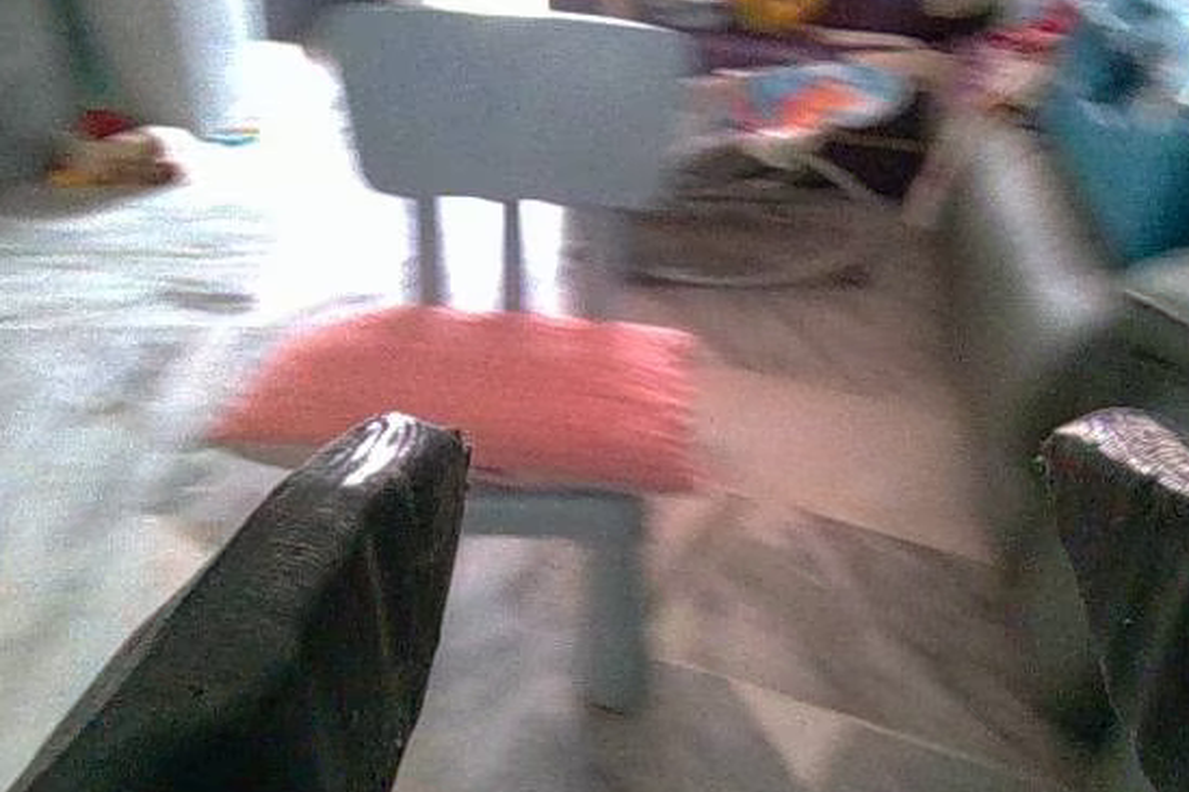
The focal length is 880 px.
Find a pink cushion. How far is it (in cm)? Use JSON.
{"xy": [559, 401], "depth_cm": 82.5}
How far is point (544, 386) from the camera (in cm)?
83.9
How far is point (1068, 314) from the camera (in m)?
0.92
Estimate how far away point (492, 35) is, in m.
0.87
